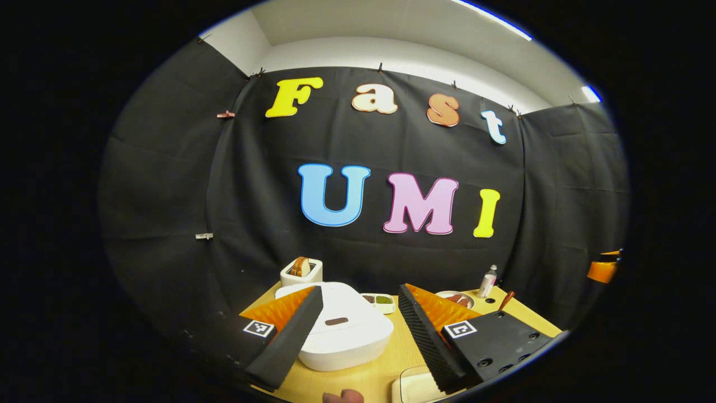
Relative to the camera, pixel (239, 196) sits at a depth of 30.0 inches.
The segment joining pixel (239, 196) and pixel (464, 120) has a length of 49.1 inches.
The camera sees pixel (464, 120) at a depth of 28.4 inches.
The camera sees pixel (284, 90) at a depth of 29.3 inches.
